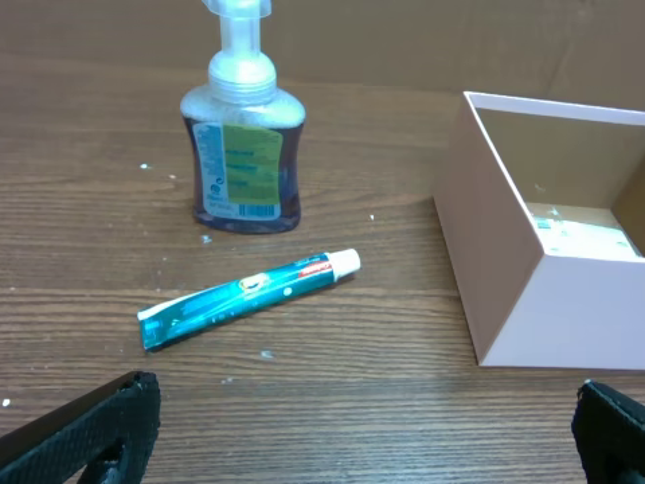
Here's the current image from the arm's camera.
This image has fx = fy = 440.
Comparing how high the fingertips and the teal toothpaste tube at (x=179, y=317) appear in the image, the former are lower.
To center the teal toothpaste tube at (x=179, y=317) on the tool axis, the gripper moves 11.2 cm left and 8.5 cm down.
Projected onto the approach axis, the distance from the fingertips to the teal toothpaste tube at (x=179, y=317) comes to 14.7 cm.
